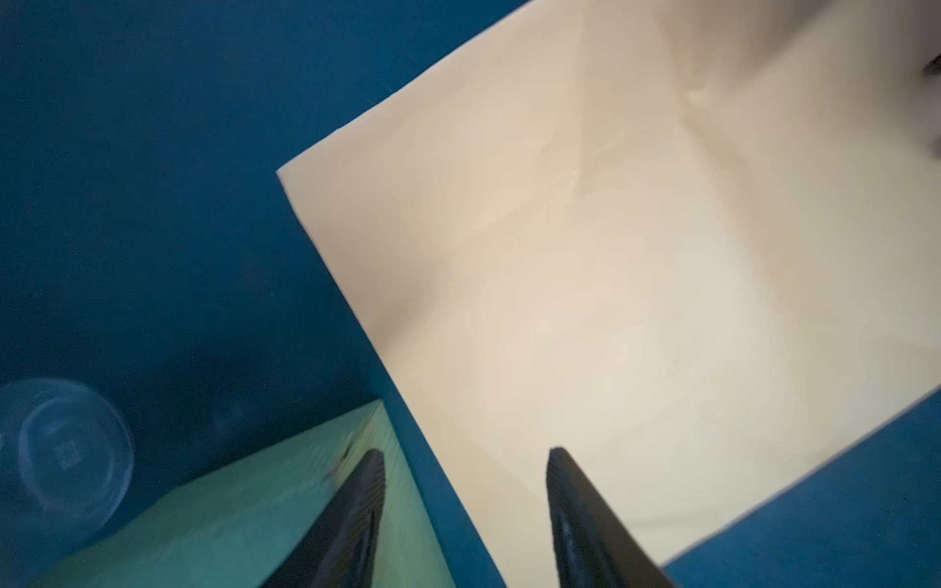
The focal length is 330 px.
Query: Please say distance from gripper finger tip until the paper located at x=622, y=225.
Result: 138 mm
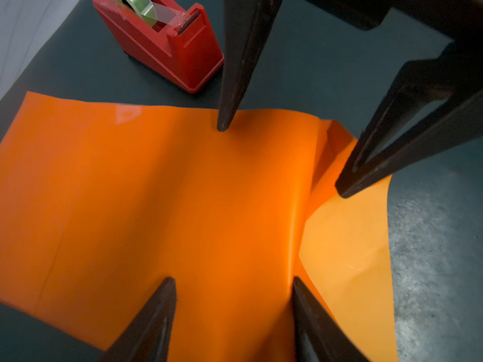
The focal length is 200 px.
Query: Please say distance from gripper finger tip until the red tape dispenser located at x=167, y=37.
Result: 208 mm
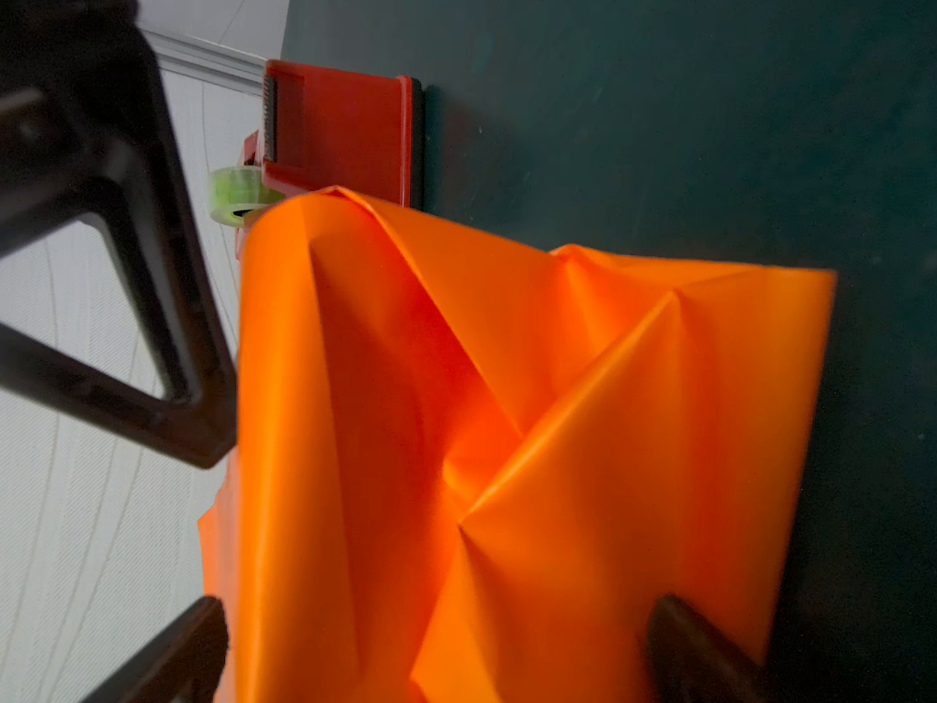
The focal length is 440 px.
Query: Please say distance from gripper finger tip until the wrapping paper located at x=467, y=355.
Result: 56 mm
